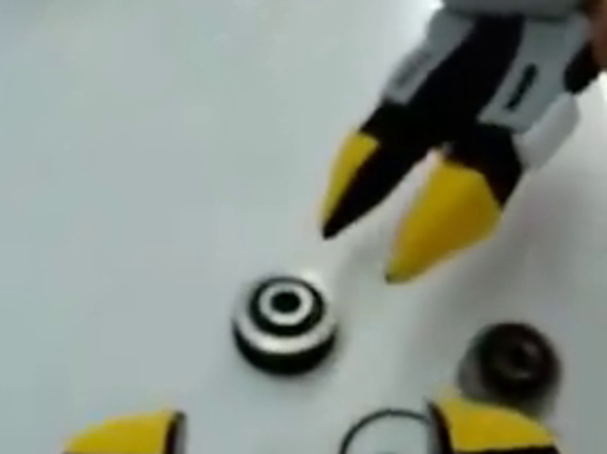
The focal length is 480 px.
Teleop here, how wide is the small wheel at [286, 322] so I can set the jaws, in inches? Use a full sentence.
A grasp on the small wheel at [286, 322] requires a jaw opening of about 1.6 inches.
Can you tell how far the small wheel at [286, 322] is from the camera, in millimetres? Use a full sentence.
The small wheel at [286, 322] has a depth from the camera of 178 millimetres.
